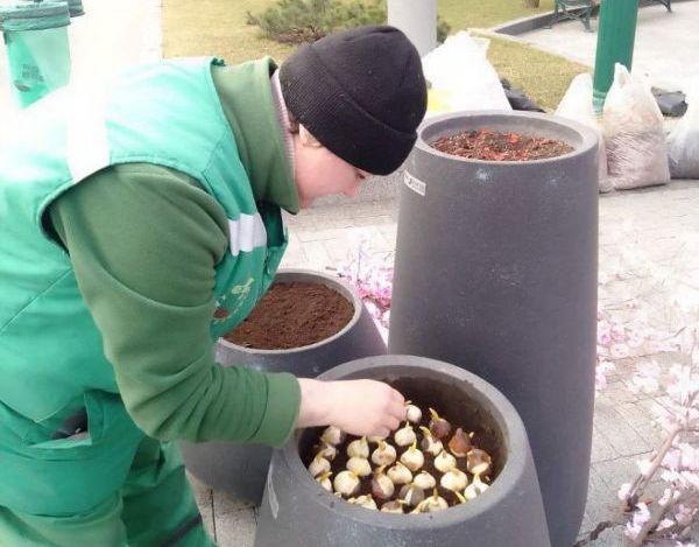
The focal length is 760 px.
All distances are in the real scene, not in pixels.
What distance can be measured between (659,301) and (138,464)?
104 inches

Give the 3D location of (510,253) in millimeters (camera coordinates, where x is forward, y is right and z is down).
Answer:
(1676, 354, -43)

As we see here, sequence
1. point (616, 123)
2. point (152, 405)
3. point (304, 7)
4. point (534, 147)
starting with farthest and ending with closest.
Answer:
point (304, 7)
point (616, 123)
point (534, 147)
point (152, 405)

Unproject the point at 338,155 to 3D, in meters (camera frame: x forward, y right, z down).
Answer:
(1.32, -0.02, -0.20)

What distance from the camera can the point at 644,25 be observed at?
38.3ft

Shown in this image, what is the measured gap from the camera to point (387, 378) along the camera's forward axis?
5.31 feet

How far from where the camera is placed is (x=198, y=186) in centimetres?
119

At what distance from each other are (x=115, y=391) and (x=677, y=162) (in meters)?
4.48

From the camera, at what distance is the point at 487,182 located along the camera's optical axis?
5.36 ft

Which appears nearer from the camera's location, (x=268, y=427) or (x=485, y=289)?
(x=268, y=427)

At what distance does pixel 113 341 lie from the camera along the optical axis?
3.83 feet

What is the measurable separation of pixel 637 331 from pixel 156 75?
2498 millimetres

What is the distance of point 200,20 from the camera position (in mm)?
11977

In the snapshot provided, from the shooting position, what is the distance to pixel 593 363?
1.93 m

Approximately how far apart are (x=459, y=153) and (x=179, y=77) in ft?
2.53

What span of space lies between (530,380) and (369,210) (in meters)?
3.05

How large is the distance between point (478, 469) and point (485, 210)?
55 cm

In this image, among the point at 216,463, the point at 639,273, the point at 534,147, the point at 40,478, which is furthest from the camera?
the point at 639,273

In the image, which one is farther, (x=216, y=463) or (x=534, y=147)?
(x=216, y=463)

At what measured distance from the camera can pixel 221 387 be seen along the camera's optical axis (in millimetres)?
1286

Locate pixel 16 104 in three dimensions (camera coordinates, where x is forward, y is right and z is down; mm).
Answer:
(6996, -3043, -1546)

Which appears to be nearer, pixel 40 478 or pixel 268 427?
pixel 268 427

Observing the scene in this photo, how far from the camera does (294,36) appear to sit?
10.5 m
